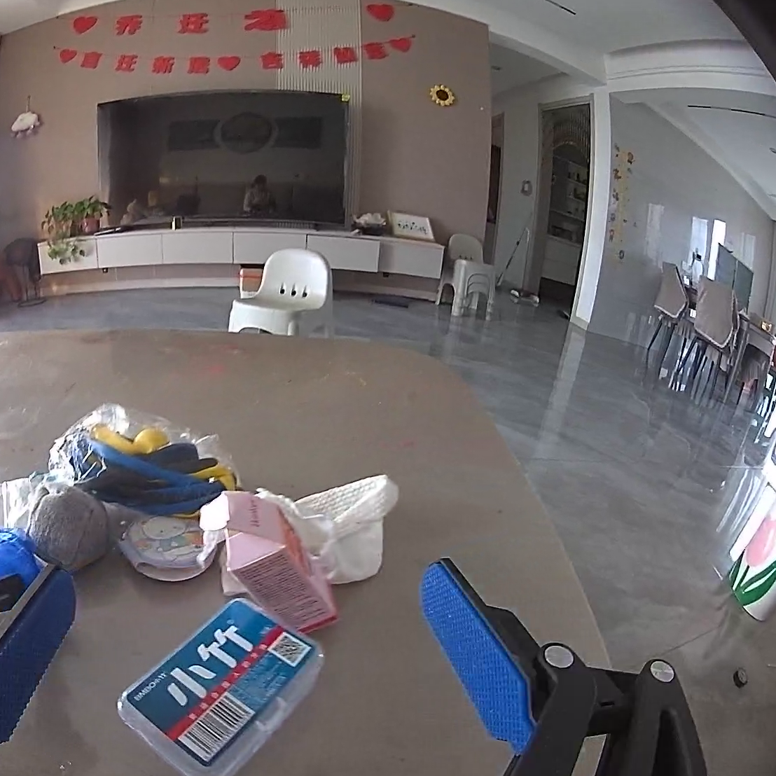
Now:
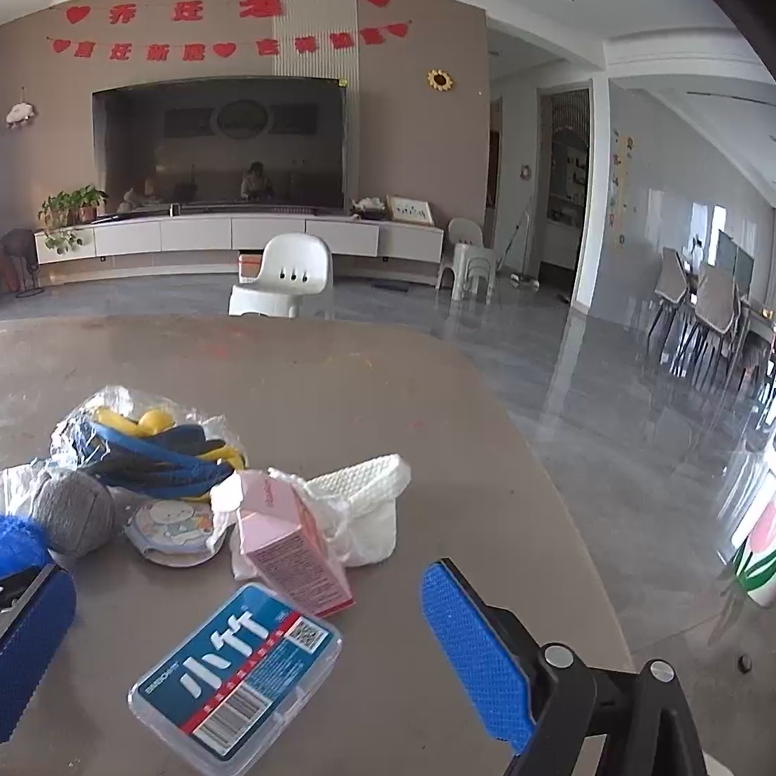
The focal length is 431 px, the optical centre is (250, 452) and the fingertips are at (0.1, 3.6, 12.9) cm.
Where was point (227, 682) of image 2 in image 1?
[212, 692]
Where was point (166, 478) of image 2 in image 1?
[160, 495]
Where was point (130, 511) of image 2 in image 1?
[125, 526]
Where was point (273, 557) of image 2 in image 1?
[258, 574]
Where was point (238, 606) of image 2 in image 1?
[225, 620]
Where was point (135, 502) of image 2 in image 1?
[129, 517]
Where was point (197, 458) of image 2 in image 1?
[190, 476]
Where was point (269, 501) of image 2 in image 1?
[254, 521]
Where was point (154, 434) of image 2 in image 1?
[149, 452]
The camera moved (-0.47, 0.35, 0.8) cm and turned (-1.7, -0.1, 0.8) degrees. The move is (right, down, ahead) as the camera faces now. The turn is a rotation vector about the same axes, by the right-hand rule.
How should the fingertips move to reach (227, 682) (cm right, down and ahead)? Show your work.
In image 1: (212, 692)
Lens distortion: too large to triangulate
Depth by eye ~ 14.1 cm
Right of the camera ~ -0.8 cm
Down from the camera ~ 8.4 cm
Offset = (right, down, depth) - fingertips = (-0.8, 8.4, 14.1) - (0.1, 3.6, 12.9) = (-0.9, 4.8, 1.2) cm
Is that point where the fingertips would close? no
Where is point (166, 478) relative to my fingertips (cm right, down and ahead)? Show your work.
In image 1: (160, 495)
Lens distortion: small
Corrected for the turn = (160, 495) rotated by (1.7, 0.1, -0.8) degrees = (162, 483)
Disparity in y = 483 - 478 = 5 px, too small to triangulate
Depth by eye ~ 24.6 cm
Right of the camera = (x - centre x) * depth / focal length = (166 - 250) * 24.6 / 431 = -4.8 cm
Down from the camera = (y - centre y) * depth / focal length = (478 - 452) * 24.6 / 431 = 1.5 cm
Offset = (right, down, depth) - fingertips = (-4.8, 1.5, 24.6) - (0.1, 3.6, 12.9) = (-4.9, -2.1, 11.7) cm
Is that point where the fingertips would close? no
